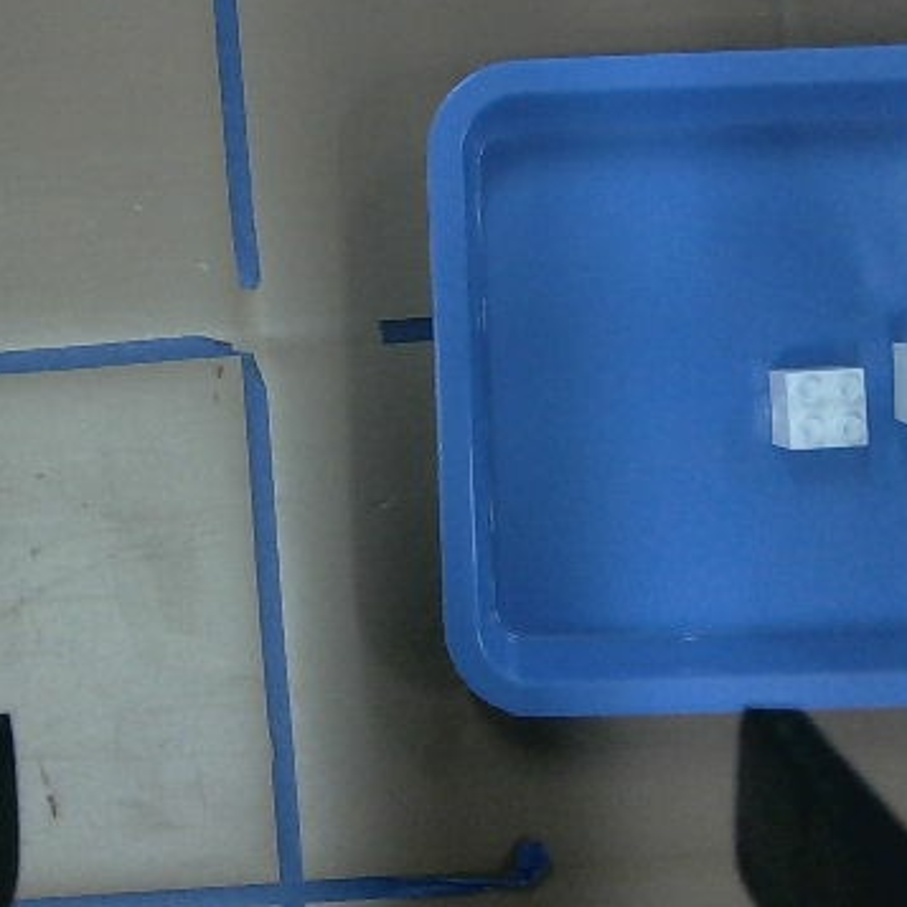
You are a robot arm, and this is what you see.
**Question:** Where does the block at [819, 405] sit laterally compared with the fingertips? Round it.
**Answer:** Close to 8 in to the right.

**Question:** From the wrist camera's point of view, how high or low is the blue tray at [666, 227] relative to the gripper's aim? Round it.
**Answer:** About 2 in up.

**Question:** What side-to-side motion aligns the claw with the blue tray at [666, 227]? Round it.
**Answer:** For the blue tray at [666, 227]: 6 in to the right.

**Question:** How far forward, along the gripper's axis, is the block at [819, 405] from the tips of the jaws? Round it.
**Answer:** Roughly 13 in ahead of the tips.

